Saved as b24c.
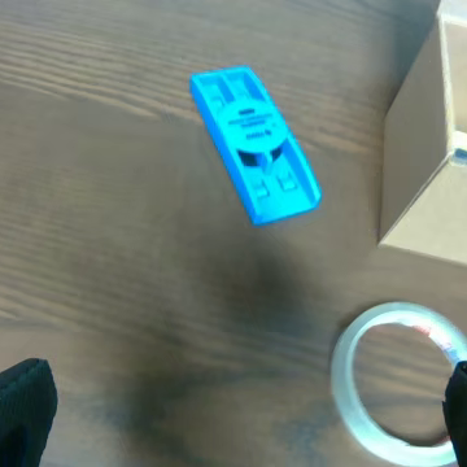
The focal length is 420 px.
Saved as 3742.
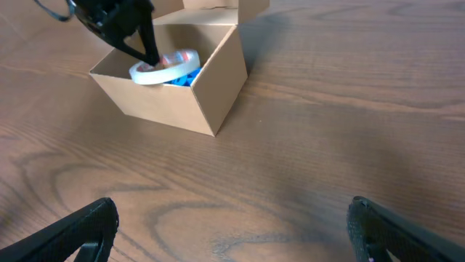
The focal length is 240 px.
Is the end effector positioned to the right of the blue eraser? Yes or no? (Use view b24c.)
no
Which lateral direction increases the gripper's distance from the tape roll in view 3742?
right
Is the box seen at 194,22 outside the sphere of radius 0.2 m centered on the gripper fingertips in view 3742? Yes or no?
yes
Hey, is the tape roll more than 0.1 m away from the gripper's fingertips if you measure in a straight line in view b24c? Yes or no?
yes
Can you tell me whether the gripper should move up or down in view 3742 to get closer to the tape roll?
up
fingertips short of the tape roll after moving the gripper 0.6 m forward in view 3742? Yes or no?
no
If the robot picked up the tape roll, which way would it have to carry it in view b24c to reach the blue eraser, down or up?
up
